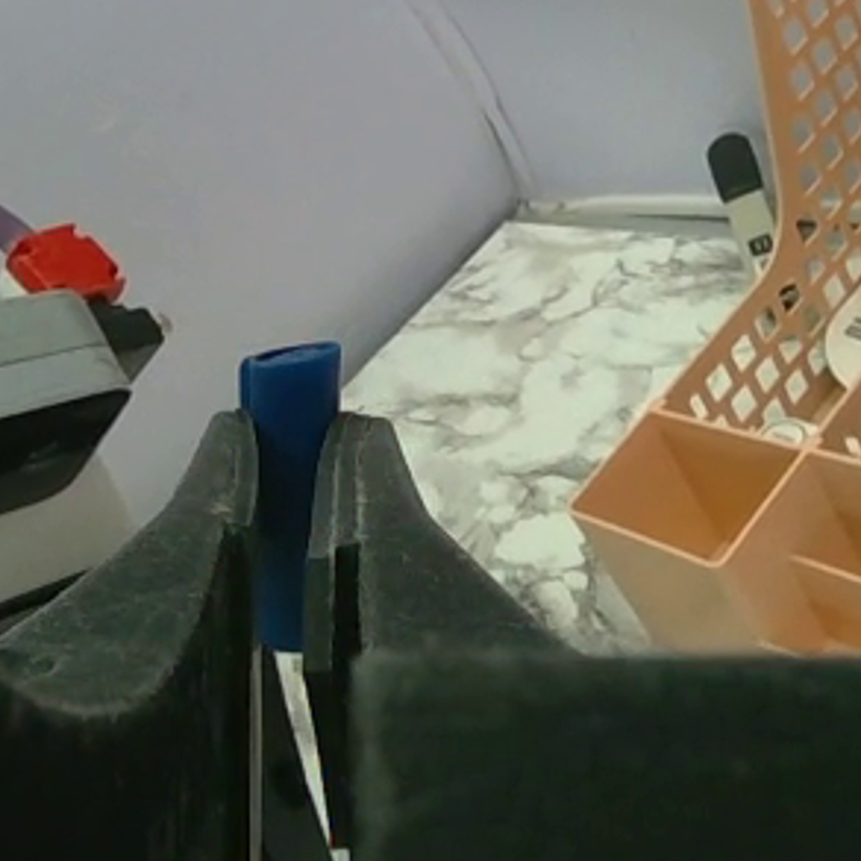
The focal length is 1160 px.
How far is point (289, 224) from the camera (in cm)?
85.2
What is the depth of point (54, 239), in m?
0.23
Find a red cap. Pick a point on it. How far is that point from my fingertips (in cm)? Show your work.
Where the fingertips would meet: pixel (305, 435), depth ~ 14.9 cm
Red cap: pixel (48, 260), depth ~ 22.6 cm
Forward = object depth - fingertip depth = 22.6 - 14.9 = 7.7 cm
Right of the fingertips ~ -5.4 cm
Down from the fingertips ~ -2.5 cm
Distance = sqrt(forward**2 + right**2 + down**2) = sqrt(7.7**2 + (-5.4)**2 + (-2.5)**2) = 9.7 cm
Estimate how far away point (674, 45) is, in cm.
73.1
